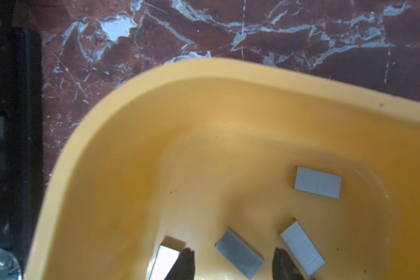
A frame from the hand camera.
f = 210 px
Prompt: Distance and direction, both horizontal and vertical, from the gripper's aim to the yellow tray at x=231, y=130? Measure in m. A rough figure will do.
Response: 0.00 right / 0.04 up

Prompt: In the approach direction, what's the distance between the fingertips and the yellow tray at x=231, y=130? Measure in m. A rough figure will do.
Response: 0.05

